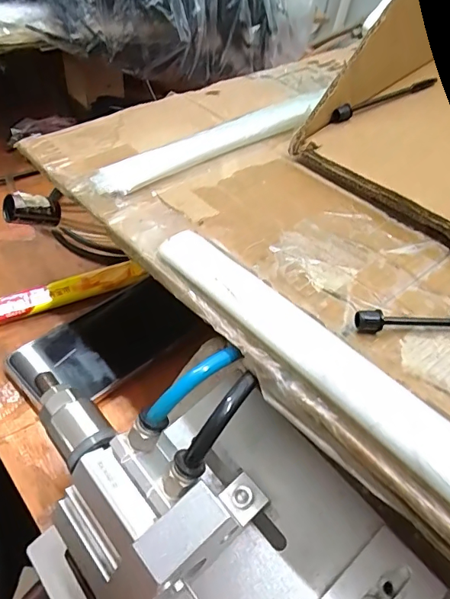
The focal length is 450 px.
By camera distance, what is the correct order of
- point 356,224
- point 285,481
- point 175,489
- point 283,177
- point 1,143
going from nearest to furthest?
point 175,489 → point 285,481 → point 356,224 → point 283,177 → point 1,143

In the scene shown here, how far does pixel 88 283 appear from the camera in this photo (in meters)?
0.406

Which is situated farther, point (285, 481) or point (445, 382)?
point (285, 481)

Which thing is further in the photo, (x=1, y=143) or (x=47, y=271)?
(x=1, y=143)

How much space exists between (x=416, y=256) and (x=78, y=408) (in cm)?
21.5

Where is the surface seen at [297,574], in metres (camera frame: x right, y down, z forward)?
(0.037, 0.140, 0.227)

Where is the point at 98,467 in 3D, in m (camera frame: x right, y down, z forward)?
(-0.058, 0.077, 0.204)

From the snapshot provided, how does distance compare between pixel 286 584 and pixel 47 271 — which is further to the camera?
pixel 47 271

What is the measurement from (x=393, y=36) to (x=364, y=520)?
13.59 inches

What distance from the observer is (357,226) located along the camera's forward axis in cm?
28.8

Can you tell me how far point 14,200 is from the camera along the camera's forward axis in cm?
31.9

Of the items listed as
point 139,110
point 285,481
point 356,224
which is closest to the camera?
point 285,481

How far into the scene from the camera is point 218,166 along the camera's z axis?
33.1 cm

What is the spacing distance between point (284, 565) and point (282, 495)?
0.033 metres

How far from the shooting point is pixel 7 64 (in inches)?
25.43

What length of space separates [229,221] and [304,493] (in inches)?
6.55

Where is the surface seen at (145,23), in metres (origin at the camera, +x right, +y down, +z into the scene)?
(-0.095, -0.328, 0.533)

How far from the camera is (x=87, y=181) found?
30.6cm

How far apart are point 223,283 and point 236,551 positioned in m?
0.141

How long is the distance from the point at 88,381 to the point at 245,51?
0.525 meters

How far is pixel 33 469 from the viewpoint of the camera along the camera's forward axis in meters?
0.296

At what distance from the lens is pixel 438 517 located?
0.163 meters

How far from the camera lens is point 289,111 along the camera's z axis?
1.239 feet
